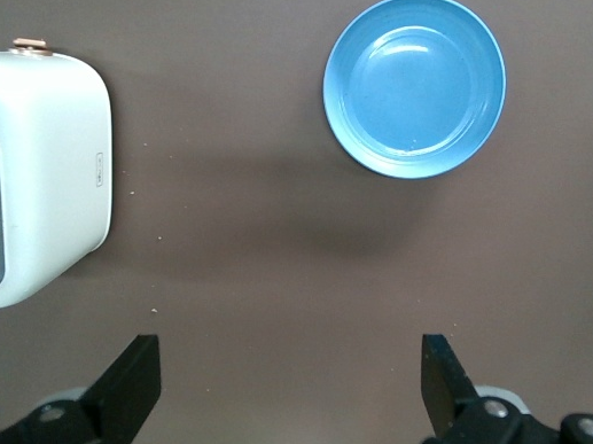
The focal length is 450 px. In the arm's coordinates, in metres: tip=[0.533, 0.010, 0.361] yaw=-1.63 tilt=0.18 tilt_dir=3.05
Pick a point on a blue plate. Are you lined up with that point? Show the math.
Blue plate: at (414, 76)
Going straight down, the gripper lands at: (313, 144)
Offset right in the picture: about 0.116 m
Offset up in the picture: about 0.077 m
Picture right, in the arm's axes = (cos(yaw), sin(yaw)) = (cos(-1.63), sin(-1.63)) = (-0.059, -0.998)
Picture up, in the arm's axes = (-sin(yaw), cos(yaw)) = (0.998, -0.059)
Move = offset right * picture right + offset up * picture up = 0.116 * (-0.059, -0.998) + 0.077 * (0.998, -0.059) = (0.070, -0.120) m
Target = tip + move = (0.533, 0.010) + (0.070, -0.120) = (0.603, -0.110) m
Distance to move = sqrt(0.070^2 + (-0.120)^2) = 0.139 m
Lined up (within 0.02 m)? 0.139 >= 0.02, so no
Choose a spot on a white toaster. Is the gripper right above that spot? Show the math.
White toaster: at (30, 107)
Going straight down, the gripper lands at: (313, 144)
Offset right in the picture: about -0.230 m
Offset up in the picture: about 0.066 m
Picture right, in the arm's axes = (cos(yaw), sin(yaw)) = (cos(-1.63), sin(-1.63)) = (-0.059, -0.998)
Picture up, in the arm's axes = (-sin(yaw), cos(yaw)) = (0.998, -0.059)
Move = offset right * picture right + offset up * picture up = -0.230 * (-0.059, -0.998) + 0.066 * (0.998, -0.059) = (0.079, 0.226) m
Target = tip + move = (0.533, 0.010) + (0.079, 0.226) = (0.612, 0.236) m
Distance to move = sqrt(0.079^2 + 0.226^2) = 0.239 m
Lined up (within 0.02 m)? 0.239 >= 0.02, so no
